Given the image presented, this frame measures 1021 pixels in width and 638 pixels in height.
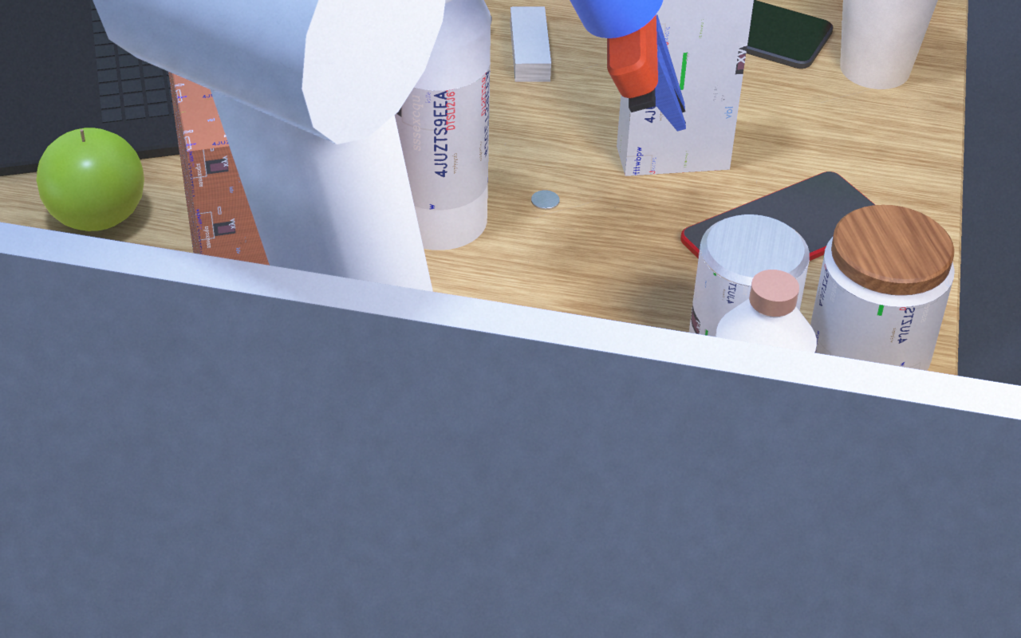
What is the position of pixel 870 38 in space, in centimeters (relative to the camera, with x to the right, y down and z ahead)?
(30.5, -23.7, 144.8)

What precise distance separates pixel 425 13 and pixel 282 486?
9.89 inches

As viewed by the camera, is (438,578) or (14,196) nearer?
(438,578)

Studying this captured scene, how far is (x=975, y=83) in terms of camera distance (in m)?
3.034

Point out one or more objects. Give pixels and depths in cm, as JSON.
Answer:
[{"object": "coin", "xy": [545, 199], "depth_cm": 136.1}]

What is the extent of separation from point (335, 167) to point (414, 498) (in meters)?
0.169

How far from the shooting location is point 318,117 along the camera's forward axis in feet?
2.312

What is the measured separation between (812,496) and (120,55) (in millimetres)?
900

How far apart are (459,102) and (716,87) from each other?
0.753ft

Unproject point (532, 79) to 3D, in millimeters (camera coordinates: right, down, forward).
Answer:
(19, -207, 1480)

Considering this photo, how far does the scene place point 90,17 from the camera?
1.517 metres

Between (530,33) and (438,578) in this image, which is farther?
(530,33)

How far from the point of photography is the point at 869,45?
145.4cm

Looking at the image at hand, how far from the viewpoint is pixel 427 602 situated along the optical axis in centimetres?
88.9

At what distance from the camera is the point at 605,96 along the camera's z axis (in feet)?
4.819

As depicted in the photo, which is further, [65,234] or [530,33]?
[530,33]

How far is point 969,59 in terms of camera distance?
3.088m

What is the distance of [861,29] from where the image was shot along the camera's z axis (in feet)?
4.750
